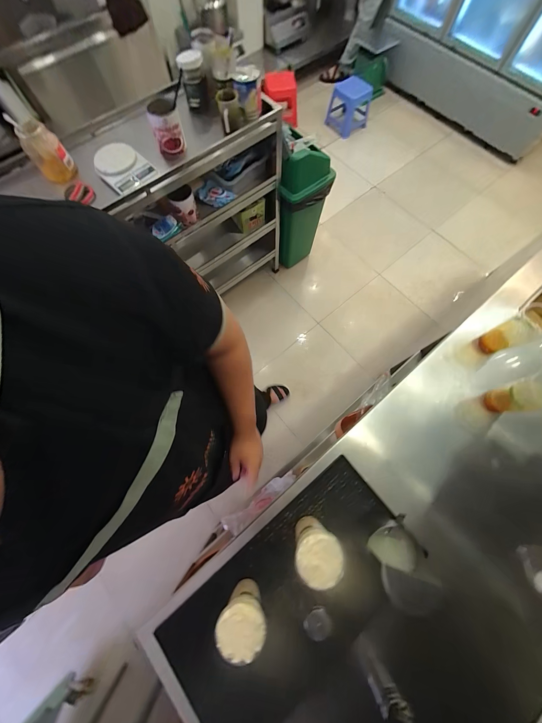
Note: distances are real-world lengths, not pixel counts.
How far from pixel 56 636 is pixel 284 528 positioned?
1381 millimetres

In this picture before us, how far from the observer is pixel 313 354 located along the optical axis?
1613mm

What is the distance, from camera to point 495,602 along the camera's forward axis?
1.983 ft

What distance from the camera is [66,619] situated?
1.154m

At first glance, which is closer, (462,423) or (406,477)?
(462,423)

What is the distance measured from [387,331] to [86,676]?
2314 mm

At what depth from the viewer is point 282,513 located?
63.4 cm

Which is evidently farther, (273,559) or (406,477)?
(406,477)

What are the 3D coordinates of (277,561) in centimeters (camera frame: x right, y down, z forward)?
(1.6, 48.4, 60.3)

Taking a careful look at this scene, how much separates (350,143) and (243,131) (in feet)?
5.605

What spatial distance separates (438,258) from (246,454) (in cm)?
203.0

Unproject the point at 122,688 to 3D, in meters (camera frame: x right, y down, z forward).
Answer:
(-0.633, 1.394, 1.060)

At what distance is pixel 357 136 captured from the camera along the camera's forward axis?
80.60 inches

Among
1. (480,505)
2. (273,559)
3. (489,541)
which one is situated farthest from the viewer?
(480,505)

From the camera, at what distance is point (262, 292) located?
1.682 m

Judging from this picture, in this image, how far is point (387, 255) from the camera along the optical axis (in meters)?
1.998

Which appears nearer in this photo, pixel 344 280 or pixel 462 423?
pixel 462 423

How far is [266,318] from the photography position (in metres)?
1.685

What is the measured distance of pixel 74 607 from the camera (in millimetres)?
1179

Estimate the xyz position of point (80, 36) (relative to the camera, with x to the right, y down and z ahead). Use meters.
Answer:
(-1.085, -1.849, 1.415)

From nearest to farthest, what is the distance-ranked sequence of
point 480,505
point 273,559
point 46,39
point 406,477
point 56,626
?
point 273,559 → point 480,505 → point 406,477 → point 56,626 → point 46,39

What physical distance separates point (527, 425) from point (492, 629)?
0.558 meters

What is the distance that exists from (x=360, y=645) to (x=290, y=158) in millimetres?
1697
